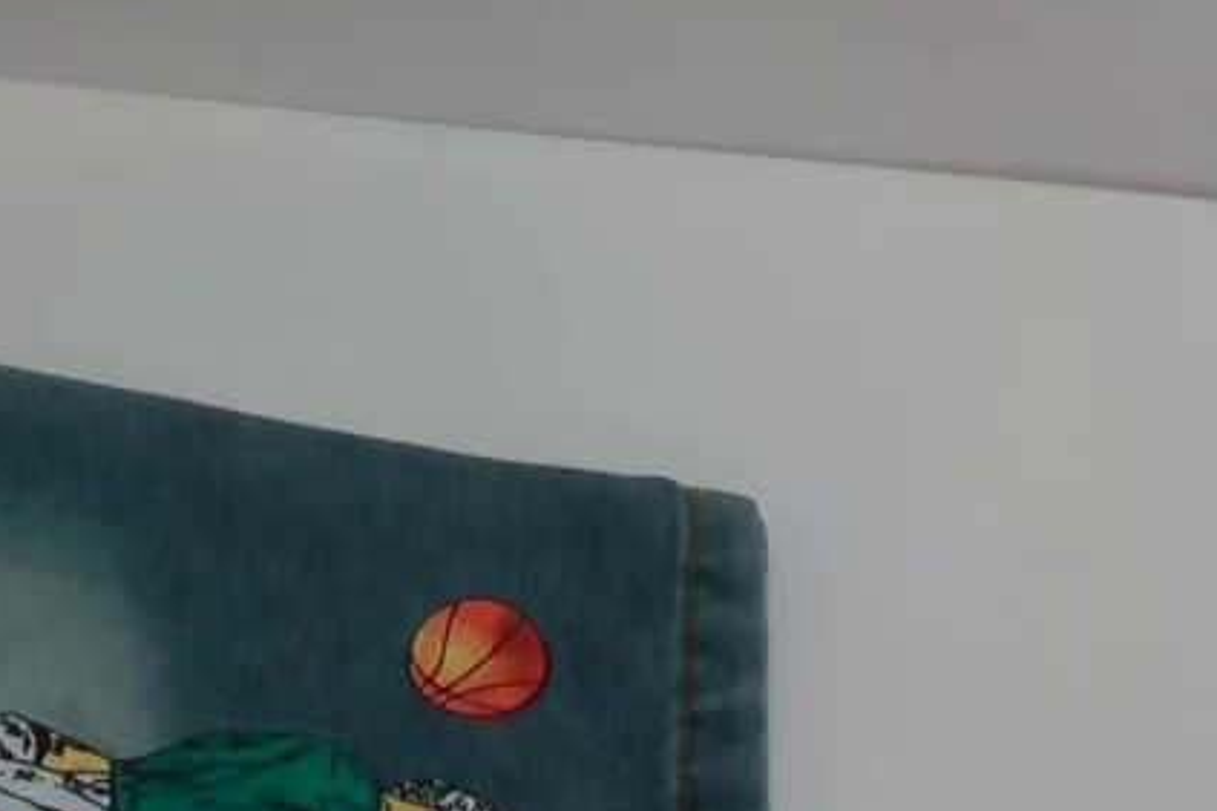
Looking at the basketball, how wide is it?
2.6 cm or so.
